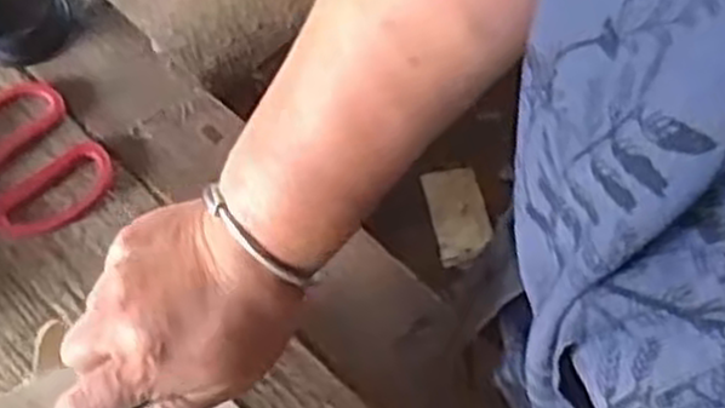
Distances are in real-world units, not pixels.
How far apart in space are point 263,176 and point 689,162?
236mm

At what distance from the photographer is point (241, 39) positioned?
1.387 meters

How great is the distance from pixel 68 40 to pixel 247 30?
69.5cm

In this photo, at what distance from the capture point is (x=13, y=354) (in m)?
0.647

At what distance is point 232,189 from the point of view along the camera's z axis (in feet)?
1.434

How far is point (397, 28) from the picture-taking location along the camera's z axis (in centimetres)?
38.9

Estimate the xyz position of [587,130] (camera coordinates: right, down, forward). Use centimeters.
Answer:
(5.8, -1.9, 25.2)

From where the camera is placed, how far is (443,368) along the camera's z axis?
67.5 centimetres

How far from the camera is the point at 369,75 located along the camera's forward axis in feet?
1.303

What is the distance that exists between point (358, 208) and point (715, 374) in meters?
0.217

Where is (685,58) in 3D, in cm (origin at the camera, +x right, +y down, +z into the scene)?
(7.0, -3.2, 21.4)

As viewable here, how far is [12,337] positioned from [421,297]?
28.4cm

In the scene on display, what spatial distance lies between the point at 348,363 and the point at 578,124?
1.434 ft

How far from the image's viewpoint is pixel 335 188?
41.6cm

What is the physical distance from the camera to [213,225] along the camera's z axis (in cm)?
43.8

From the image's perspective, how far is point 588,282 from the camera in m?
0.253

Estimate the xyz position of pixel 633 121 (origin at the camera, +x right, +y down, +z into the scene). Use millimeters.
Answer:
(63, -20, 228)
